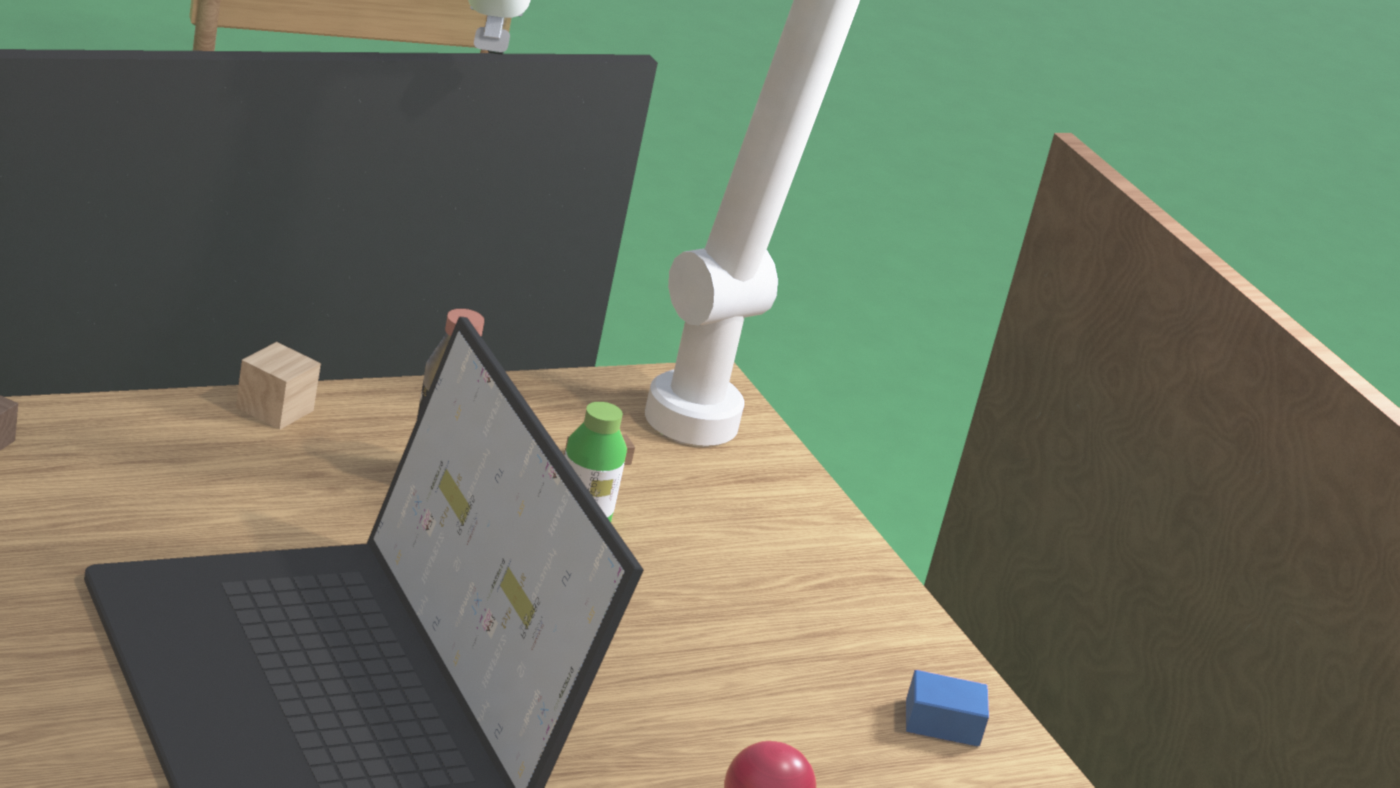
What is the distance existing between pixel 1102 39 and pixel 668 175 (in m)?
1.43

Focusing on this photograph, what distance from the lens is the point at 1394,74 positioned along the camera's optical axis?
578.6 centimetres

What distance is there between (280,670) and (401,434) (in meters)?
0.39

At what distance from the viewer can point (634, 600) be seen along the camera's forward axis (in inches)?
84.40

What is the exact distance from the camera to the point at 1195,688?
2424 mm

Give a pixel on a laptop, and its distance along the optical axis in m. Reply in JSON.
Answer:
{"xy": [389, 619], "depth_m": 2.032}

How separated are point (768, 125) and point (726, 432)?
30.6 cm

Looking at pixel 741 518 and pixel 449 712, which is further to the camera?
pixel 741 518

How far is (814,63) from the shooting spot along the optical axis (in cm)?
218.4

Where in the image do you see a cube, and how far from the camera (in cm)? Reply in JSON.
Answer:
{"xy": [277, 385], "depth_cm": 224.7}

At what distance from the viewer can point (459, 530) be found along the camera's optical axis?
6.533 ft

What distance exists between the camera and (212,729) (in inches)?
73.72

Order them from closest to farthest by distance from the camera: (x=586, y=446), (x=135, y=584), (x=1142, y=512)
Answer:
(x=135, y=584), (x=586, y=446), (x=1142, y=512)

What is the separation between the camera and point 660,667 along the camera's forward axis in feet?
6.79

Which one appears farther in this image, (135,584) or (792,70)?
(792,70)

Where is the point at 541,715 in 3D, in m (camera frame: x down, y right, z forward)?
(0.225, -0.111, 1.854)

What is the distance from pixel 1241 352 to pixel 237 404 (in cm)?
87.8

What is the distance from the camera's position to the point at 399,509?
207.8 cm

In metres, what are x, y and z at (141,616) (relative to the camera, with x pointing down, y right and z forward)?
(0.165, -0.415, 1.972)
